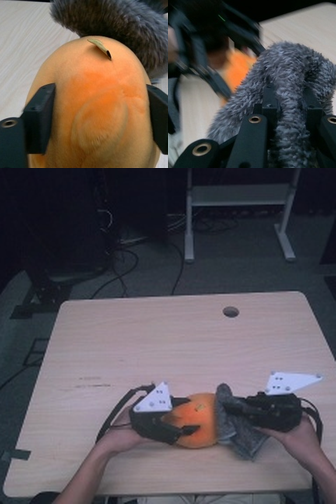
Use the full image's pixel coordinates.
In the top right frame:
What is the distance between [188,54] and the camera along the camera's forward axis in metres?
0.184

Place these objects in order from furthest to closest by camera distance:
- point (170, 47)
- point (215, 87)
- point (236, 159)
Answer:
point (170, 47), point (215, 87), point (236, 159)

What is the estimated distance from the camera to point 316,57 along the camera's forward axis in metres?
0.088

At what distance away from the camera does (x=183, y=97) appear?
327 millimetres

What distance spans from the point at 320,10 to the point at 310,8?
4.5 cm

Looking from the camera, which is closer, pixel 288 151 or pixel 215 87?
pixel 288 151

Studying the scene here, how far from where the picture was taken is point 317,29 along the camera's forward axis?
0.442 meters

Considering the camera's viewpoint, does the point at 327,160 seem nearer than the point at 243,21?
Yes

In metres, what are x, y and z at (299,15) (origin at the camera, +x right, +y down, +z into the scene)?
(0.178, -0.254, 0.547)

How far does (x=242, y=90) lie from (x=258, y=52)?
0.335 feet

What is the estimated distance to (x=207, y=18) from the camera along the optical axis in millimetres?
194

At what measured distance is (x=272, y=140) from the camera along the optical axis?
0.073 metres

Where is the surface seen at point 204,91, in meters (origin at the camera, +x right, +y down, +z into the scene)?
(-0.098, 0.015, 0.329)

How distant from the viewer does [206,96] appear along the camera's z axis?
0.315 m

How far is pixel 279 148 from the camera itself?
0.069 metres

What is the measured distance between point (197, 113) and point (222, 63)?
0.371 feet

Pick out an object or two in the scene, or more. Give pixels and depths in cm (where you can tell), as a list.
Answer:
- cloth (292,87): 7.8 cm
- toy (238,66)
